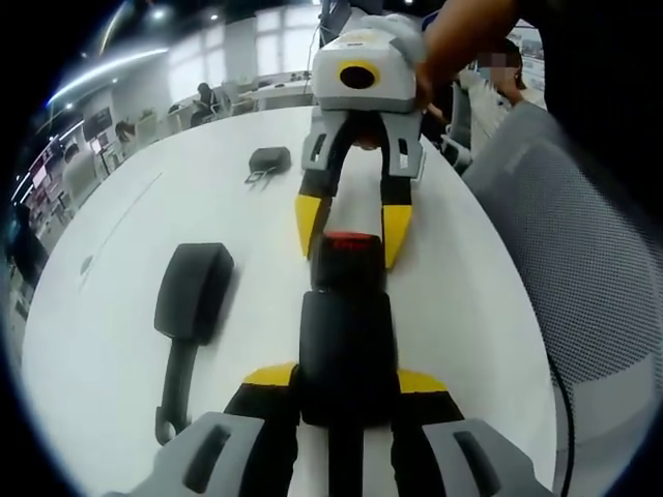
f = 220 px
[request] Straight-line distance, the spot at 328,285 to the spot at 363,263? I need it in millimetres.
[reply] 27 mm
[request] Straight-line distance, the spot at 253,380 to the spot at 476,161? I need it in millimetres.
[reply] 395 mm
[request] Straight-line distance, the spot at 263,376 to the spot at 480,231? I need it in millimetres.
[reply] 245 mm
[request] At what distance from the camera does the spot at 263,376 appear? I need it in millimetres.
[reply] 91 mm
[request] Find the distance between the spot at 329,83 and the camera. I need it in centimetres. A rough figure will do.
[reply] 13 cm
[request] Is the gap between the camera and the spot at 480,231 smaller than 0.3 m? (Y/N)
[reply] Y
